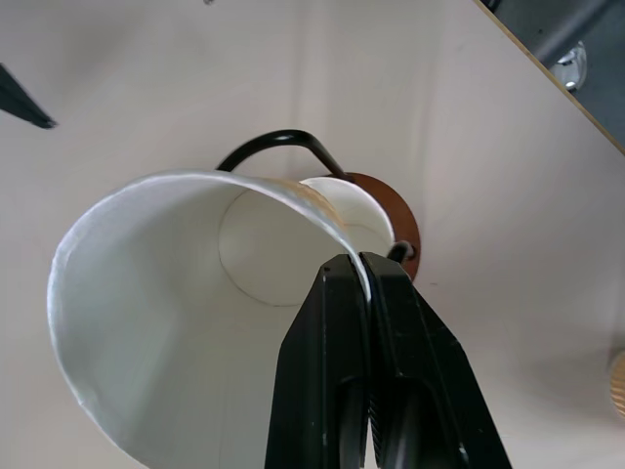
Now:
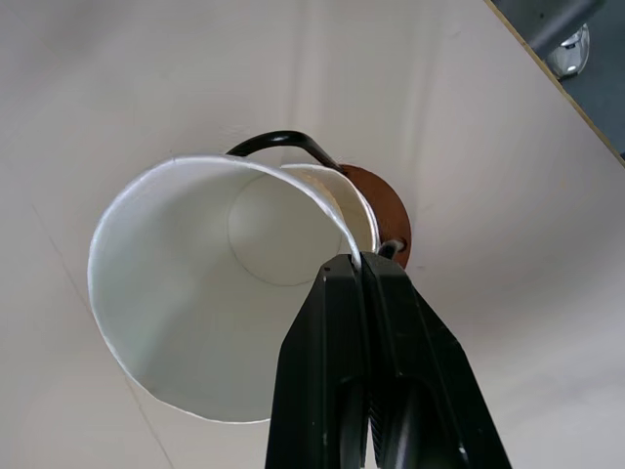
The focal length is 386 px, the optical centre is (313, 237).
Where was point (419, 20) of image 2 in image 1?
[422, 31]
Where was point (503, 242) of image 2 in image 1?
[514, 248]
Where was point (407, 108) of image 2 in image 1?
[413, 117]
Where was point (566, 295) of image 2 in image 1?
[582, 300]
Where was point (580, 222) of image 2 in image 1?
[593, 225]
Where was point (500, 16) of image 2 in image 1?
[502, 25]
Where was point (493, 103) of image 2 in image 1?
[499, 109]
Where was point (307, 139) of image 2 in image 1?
[312, 139]
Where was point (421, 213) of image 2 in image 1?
[430, 220]
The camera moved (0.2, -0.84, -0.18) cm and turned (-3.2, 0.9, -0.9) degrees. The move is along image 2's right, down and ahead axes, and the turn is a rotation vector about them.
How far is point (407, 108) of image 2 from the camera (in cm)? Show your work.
In image 1: (413, 117)
Lens distortion: small
With the camera's turn undone = (413, 117) rotated by (3.2, -0.9, 0.9) degrees = (410, 95)
Disparity in y = 95 − 108 = -13 px
Pixels from centre = 95 − 237 = -142 px
Depth = (focal length × move down − pixels from centre × move ahead) ÷ disparity = (386 × (-0.84) − (-142) × (-0.18)) ÷ (-13) = (-324.24 − 25.56) ÷ (-13) = -349.8 ÷ (-13) = 26.9 cm
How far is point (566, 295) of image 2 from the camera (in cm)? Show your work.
In image 1: (582, 300)
Lens distortion: small
With the camera's turn undone = (582, 300) rotated by (3.2, -0.9, 0.9) degrees = (570, 282)
Disparity in y = 282 − 295 = -13 px
Pixels from centre = 282 − 237 = 45 px
Depth = (focal length × move down − pixels from centre × move ahead) ÷ disparity = (386 × (-0.84) − 45 × (-0.18)) ÷ (-13) = (-324.24 − (-8.1)) ÷ (-13) = -316.14 ÷ (-13) = 24.3 cm
